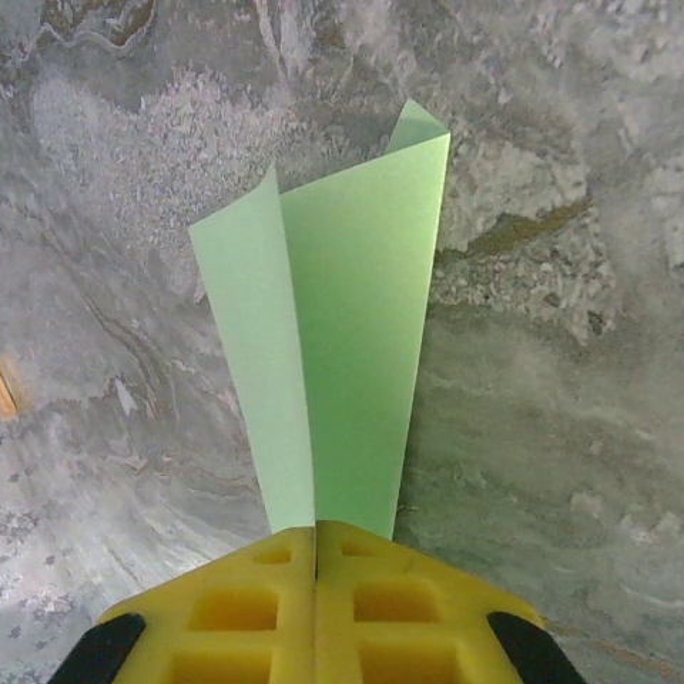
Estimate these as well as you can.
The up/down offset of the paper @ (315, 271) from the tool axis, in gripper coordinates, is 39 millimetres up.
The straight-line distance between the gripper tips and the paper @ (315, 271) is 50 millimetres.
